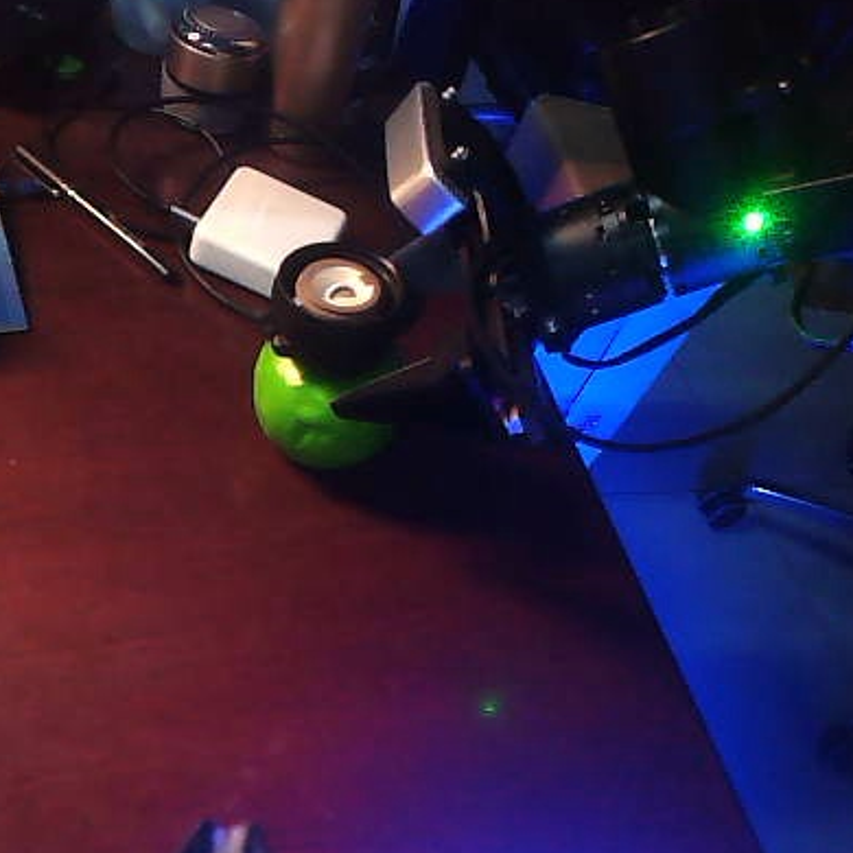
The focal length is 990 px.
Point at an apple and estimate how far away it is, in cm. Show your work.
Pixel: (311, 414)
Opposite edges: (255, 393), (389, 442)
Apparent size = sqrt((389 - 255)^2 + (442 - 393)^2) = 143 px
Actual size: about 7.3 cm
Depth = focal length * actual size / apparent size = 990 * 7.3 / 143 = 50.5 cm
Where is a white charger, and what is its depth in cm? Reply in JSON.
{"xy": [267, 228], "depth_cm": 60.9}
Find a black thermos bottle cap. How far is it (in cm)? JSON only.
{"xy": [337, 298], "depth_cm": 46.8}
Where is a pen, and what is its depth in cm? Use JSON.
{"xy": [97, 211], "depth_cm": 61.6}
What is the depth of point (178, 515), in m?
0.50
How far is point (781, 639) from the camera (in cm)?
156.8
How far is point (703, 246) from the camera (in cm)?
41.5
